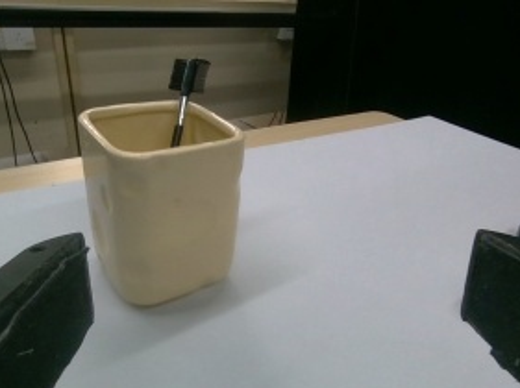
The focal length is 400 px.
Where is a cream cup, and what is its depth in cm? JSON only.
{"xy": [161, 202], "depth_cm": 21.5}
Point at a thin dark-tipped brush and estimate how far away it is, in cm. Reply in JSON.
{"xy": [182, 95], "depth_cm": 27.2}
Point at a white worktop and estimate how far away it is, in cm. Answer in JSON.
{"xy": [363, 268], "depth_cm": 31.2}
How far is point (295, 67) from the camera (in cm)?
141.7
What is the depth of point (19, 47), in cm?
118.5
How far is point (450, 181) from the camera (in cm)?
46.1
